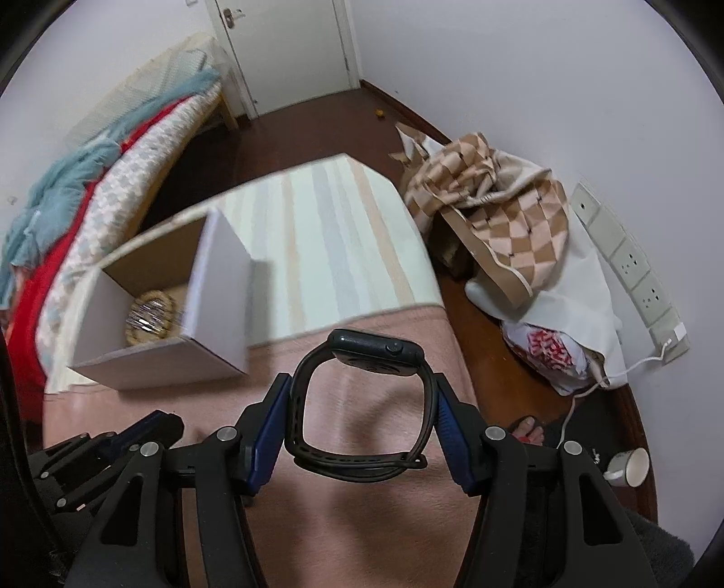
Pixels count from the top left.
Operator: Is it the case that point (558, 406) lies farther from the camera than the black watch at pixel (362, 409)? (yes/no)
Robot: Yes.
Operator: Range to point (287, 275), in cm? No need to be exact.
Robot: Roughly 23 centimeters from the viewpoint.
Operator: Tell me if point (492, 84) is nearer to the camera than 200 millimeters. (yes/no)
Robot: No.
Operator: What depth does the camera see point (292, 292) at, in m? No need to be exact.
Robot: Its depth is about 0.22 meters.
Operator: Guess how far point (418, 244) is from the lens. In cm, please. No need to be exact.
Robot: I'd say 24 centimeters.
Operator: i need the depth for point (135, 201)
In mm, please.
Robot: I'd say 511 millimeters.
